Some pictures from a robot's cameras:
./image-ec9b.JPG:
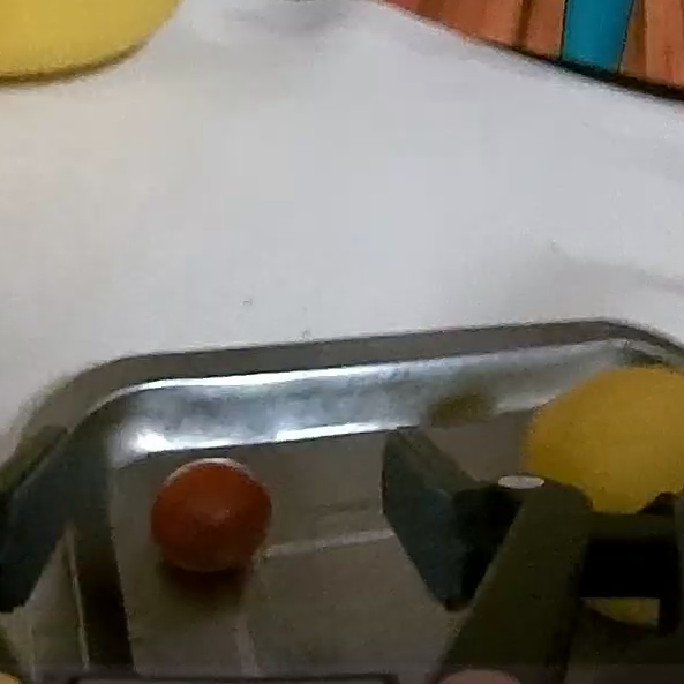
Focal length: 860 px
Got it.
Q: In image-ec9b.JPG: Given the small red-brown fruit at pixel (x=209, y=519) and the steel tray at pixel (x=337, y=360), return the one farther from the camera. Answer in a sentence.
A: That would be the steel tray.
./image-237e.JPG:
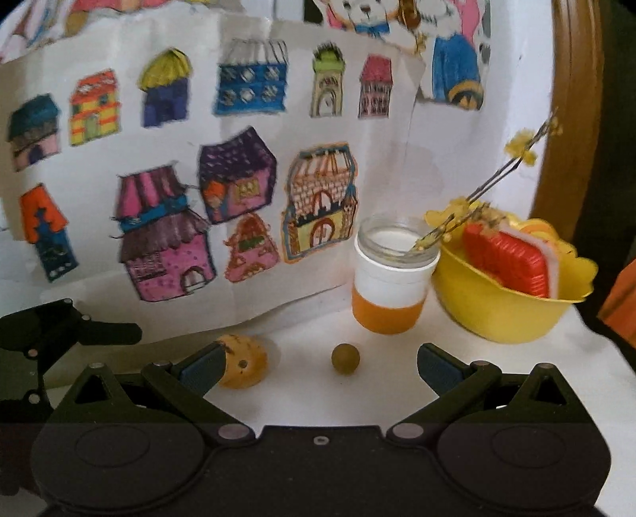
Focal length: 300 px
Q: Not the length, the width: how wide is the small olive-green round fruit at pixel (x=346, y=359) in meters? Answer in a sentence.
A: I'd estimate 0.03 metres.
